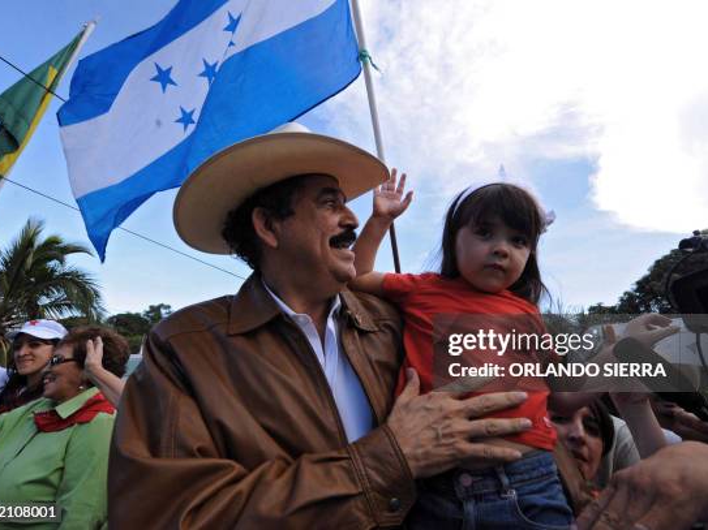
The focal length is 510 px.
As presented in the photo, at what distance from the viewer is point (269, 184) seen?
188cm

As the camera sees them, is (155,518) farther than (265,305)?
No

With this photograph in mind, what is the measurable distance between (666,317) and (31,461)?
2993 mm

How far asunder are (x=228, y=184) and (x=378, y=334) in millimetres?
772

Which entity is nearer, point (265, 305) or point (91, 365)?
point (265, 305)

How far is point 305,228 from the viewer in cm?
174

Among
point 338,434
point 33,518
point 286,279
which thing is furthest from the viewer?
point 33,518

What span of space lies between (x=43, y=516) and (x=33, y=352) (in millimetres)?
1451

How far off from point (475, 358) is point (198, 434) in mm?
772

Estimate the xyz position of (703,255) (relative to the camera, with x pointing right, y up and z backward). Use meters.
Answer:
(0.83, 0.02, -1.21)

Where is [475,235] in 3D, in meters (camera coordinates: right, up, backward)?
(0.40, 0.10, -1.71)

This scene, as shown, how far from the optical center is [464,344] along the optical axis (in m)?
1.50

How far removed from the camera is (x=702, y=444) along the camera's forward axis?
804mm

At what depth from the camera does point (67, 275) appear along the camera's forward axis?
1538 centimetres

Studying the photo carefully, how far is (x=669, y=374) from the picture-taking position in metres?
1.05

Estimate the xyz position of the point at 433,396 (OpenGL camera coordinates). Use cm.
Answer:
(22, -36, -141)

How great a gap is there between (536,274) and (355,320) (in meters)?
0.71

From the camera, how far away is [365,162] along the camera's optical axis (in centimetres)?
192

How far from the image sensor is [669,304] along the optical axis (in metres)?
1.22

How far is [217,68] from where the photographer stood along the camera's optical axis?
151 inches

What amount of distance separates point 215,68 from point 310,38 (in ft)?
2.68

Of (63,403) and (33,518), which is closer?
(33,518)

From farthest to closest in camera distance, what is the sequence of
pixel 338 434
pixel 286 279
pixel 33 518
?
pixel 33 518, pixel 286 279, pixel 338 434
